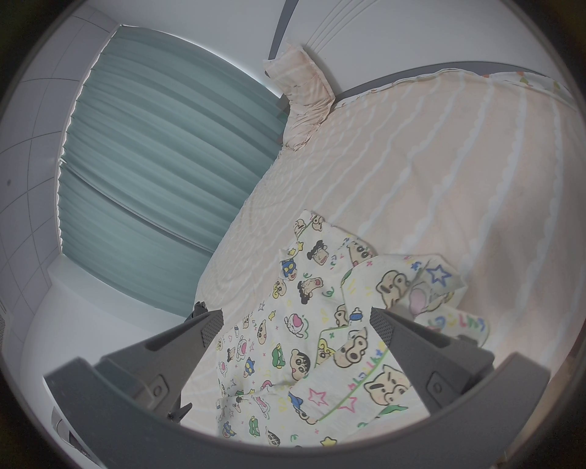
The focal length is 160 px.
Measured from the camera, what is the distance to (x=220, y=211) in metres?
1.530

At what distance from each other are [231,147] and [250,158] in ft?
0.683

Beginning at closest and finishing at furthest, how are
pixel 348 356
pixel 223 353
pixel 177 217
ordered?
pixel 348 356 < pixel 223 353 < pixel 177 217

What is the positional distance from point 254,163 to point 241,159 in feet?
0.410

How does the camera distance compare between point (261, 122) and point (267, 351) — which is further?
point (261, 122)

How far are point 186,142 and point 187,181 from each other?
0.366 m

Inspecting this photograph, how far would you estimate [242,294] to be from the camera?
19.29 inches

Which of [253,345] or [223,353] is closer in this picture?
[253,345]

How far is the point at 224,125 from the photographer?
3.805ft

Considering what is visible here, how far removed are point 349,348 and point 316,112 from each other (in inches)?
35.23

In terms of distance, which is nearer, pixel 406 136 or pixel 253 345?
pixel 406 136

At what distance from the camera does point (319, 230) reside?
32.5 centimetres

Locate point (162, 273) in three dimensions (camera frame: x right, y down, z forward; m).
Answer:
(-1.676, 0.491, 1.637)

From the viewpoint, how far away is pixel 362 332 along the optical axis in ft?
0.454

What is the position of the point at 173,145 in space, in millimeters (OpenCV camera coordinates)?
(-1082, -807, 1094)

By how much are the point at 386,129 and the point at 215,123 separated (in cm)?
143.2

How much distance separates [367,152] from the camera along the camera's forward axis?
31.8 cm

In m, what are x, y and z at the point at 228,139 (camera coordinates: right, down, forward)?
(-0.579, -0.858, 1.230)

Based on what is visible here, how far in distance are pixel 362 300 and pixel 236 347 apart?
39.5cm

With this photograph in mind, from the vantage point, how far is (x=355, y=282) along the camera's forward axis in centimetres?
19.3

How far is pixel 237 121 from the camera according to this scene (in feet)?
3.851

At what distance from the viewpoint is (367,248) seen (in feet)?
0.693

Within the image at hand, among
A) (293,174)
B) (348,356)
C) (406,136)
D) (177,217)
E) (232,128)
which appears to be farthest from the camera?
(177,217)
